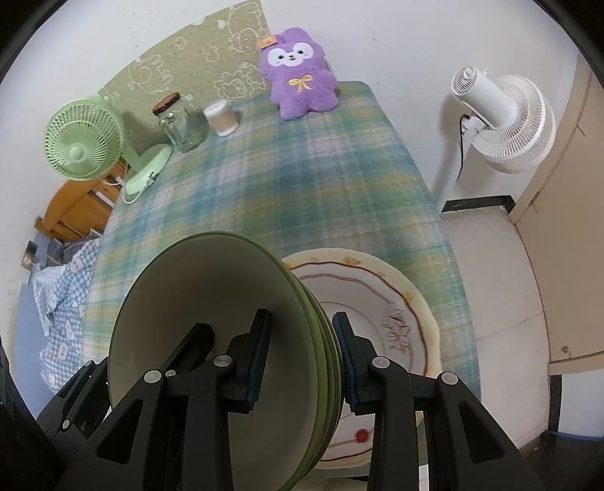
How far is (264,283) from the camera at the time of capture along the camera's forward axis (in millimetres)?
100

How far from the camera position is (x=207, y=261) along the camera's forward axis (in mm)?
109

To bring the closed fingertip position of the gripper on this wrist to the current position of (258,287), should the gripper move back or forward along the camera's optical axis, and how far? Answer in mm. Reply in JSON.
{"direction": "back", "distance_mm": 22}

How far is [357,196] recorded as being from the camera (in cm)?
29.2

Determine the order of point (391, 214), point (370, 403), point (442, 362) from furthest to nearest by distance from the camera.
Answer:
point (391, 214), point (442, 362), point (370, 403)

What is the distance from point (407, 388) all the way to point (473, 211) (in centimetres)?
127.9

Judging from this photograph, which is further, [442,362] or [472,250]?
[472,250]

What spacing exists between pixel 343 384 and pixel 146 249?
0.418 m

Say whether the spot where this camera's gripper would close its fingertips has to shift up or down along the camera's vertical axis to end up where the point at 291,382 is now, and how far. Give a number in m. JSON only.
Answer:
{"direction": "down", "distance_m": 0.025}

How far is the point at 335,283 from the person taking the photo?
20.4cm

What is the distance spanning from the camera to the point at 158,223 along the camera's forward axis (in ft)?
1.243

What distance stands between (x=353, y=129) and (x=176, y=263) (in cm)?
36.8

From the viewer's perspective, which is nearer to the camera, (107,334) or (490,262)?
(107,334)

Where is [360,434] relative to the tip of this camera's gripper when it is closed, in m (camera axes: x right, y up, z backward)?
(0.047, -0.104, -0.013)

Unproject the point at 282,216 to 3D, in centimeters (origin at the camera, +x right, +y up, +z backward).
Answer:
(-2.5, 5.7, -30.8)

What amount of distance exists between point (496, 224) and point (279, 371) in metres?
1.318

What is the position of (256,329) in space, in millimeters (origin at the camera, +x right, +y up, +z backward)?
(-19, -30, -95)

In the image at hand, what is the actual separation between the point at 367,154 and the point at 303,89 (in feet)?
0.612

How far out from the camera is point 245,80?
1.428ft

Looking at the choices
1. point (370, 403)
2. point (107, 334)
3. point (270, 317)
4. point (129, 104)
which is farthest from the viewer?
point (129, 104)

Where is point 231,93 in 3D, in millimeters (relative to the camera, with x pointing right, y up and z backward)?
(-174, 419, -462)

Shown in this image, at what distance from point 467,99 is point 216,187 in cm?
55.2

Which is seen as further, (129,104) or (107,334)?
(129,104)

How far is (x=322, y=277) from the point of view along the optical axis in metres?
0.207

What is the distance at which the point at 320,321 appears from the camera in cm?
7.8

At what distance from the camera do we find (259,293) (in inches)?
4.29

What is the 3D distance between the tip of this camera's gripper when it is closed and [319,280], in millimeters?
82
